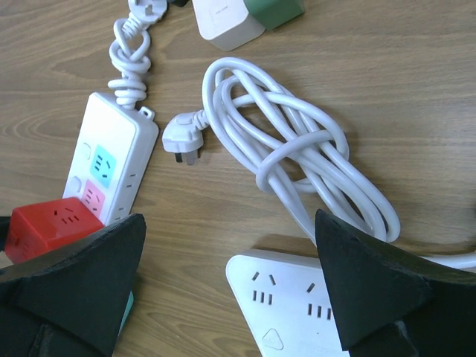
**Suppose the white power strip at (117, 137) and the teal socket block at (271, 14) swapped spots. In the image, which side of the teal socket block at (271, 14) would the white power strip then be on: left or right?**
Right.

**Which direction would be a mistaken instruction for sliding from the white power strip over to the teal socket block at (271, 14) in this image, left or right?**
Left.

